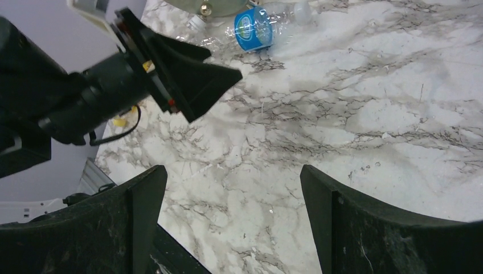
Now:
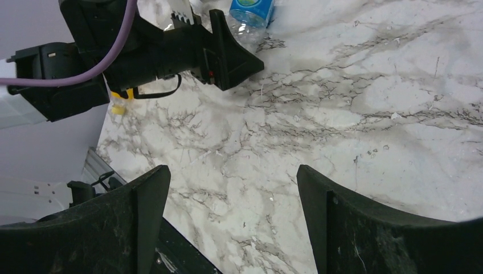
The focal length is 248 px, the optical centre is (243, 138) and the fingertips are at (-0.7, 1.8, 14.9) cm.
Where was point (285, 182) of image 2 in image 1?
[284, 195]
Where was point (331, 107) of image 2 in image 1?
[328, 126]
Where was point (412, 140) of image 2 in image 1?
[401, 157]
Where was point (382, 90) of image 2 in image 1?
[374, 112]
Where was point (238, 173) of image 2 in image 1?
[239, 186]
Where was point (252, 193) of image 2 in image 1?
[252, 206]
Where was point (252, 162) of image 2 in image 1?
[252, 175]
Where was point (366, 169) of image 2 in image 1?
[360, 183]
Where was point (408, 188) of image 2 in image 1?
[398, 202]
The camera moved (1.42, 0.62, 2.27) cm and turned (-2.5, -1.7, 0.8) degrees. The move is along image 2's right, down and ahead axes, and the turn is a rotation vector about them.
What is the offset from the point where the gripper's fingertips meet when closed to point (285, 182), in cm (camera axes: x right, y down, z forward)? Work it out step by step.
In image 1: (284, 195)
Lens distortion: small
With the camera's turn undone = (284, 195) rotated by (2.5, 1.7, -0.8) degrees = (292, 183)
Parallax in x = 292 − 285 = 7 px, too small to triangulate
Estimated depth ≈ 35.4 cm
Right of the camera = (x − centre x) × depth ÷ focal length = (285 − 243) × 35.4 ÷ 248 = 6.0 cm
Down from the camera = (y − centre y) × depth ÷ focal length = (182 − 138) × 35.4 ÷ 248 = 6.3 cm
Offset = (right, down, depth) − fingertips = (6.0, 6.3, 35.4) − (-0.7, 1.8, 14.9) = (6.7, 4.5, 20.5) cm
Would the fingertips close on that exact spot? no
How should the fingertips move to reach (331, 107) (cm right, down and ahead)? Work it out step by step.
In image 1: (328, 126)
Lens distortion: small
With the camera's turn undone = (328, 126) rotated by (2.5, 1.7, -0.8) degrees = (336, 114)
Parallax in y = 114 − 107 = 7 px, too small to triangulate
Estimated depth ≈ 32.7 cm
Right of the camera = (x − centre x) × depth ÷ focal length = (331 − 243) × 32.7 ÷ 248 = 11.6 cm
Down from the camera = (y − centre y) × depth ÷ focal length = (107 − 138) × 32.7 ÷ 248 = -4.1 cm
Offset = (right, down, depth) − fingertips = (11.6, -4.1, 32.7) − (-0.7, 1.8, 14.9) = (12.3, -5.9, 17.8) cm
Would the fingertips close on that exact spot? no
